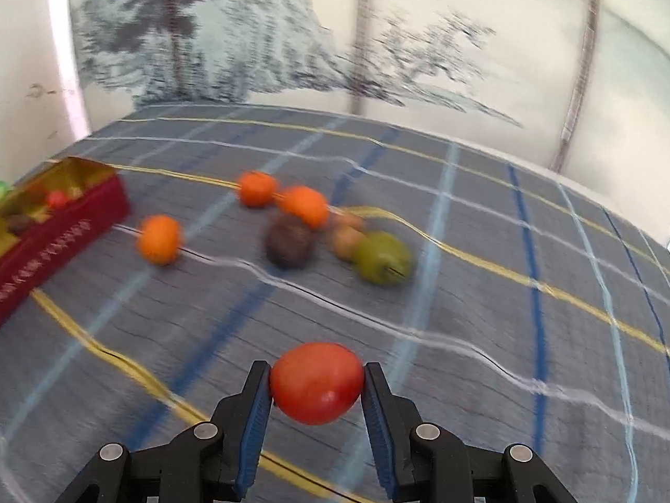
- Give me the width of the red tomato at (317, 381), please. (Unit: centimetres)
- 3.3 cm
- More than 6 cm wide: is that true of the green tomato at (381, 257)?
- nope
- I'd like the distance from the camera to the green tomato at (381, 257). (Unit: centimetres)
- 21.5 cm
- In this picture, how far from the camera is the small orange at (257, 186)? (Unit: centimetres)
- 28.7 cm
